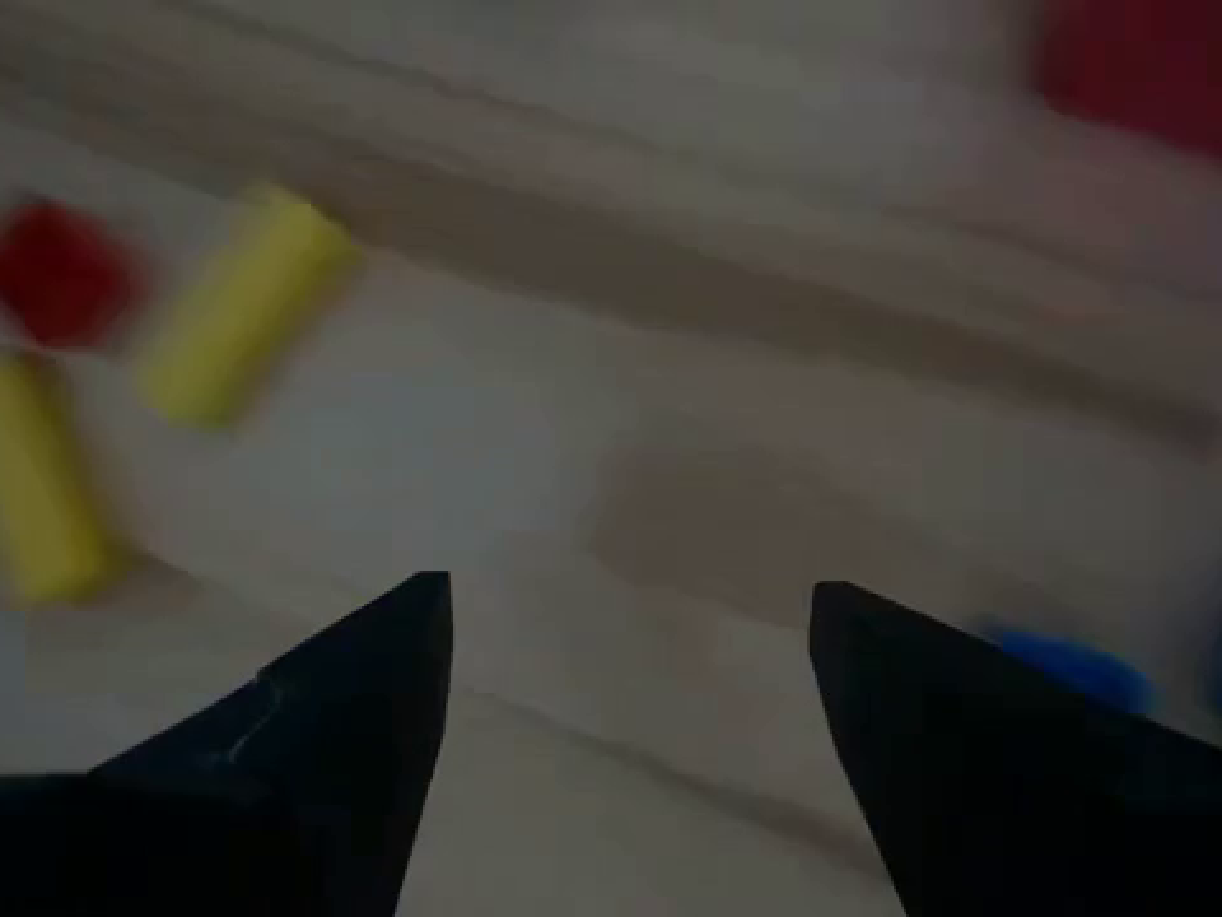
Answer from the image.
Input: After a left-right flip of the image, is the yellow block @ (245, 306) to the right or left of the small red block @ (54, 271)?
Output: Left.
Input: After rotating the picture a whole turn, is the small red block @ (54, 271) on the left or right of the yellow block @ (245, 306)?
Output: Left.
